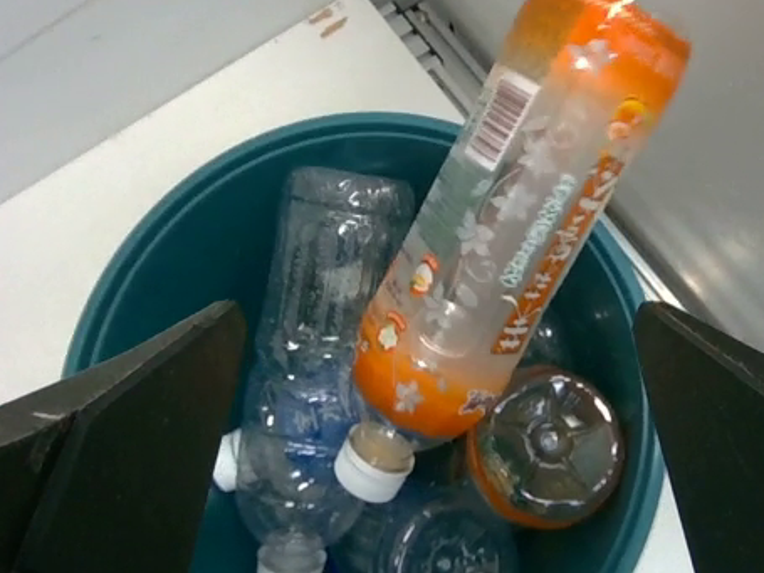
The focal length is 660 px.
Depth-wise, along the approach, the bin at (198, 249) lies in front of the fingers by 12 cm.
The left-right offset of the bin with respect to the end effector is 12 cm left.
